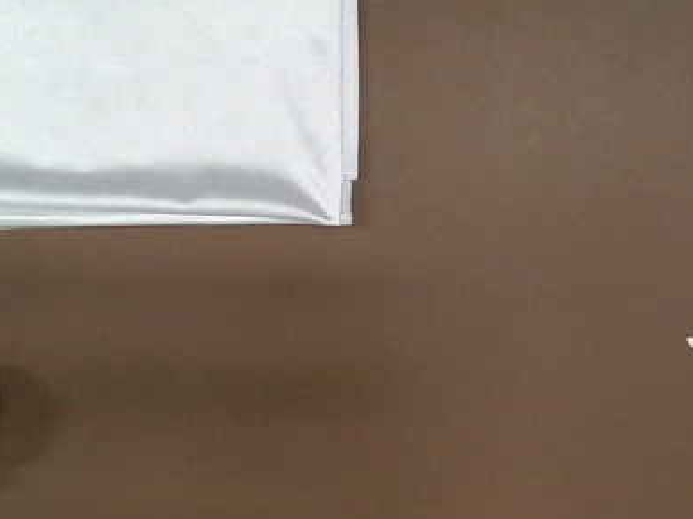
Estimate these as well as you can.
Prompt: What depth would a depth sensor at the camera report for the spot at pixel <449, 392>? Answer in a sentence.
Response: It's about 611 mm away.

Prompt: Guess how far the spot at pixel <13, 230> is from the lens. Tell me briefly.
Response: Maybe 638 mm.

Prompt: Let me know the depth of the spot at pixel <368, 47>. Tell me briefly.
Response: Depth: 587 mm.

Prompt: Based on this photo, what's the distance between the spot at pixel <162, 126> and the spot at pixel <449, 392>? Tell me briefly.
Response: Just about 338 mm.

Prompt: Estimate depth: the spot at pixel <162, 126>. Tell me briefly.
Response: Maybe 609 mm.

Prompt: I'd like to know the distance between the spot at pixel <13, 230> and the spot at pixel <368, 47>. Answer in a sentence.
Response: I'd say 350 mm.

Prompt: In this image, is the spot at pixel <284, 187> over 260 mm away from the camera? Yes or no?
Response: yes

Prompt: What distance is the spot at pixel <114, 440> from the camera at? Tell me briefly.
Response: Somewhere near 651 mm.

